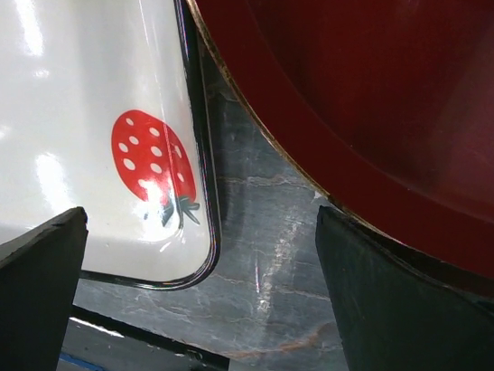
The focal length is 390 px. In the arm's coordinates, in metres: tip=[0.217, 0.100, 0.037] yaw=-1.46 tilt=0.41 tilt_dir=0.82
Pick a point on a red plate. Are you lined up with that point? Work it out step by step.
Red plate: pixel (411, 88)
Where the gripper would land: (213, 187)
Gap right in the picture ≈ 0.066 m
Gap up in the picture ≈ 0.046 m
Picture right, in the arm's axes = (cos(yaw), sin(yaw)) = (cos(-1.46), sin(-1.46)) = (0.111, -0.994)
Picture up, in the arm's axes = (-sin(yaw), cos(yaw)) = (0.994, 0.111)
Move = gap right · picture right + gap up · picture up = 0.066 · (0.111, -0.994) + 0.046 · (0.994, 0.111) = (0.053, -0.060) m
Goal = tip + move = (0.217, 0.100) + (0.053, -0.060) = (0.270, 0.040) m
Distance to move = √(0.053² + (-0.060)²) = 0.080 m
Lined up (within 0.02 m)? 0.080 ≥ 0.02, so no
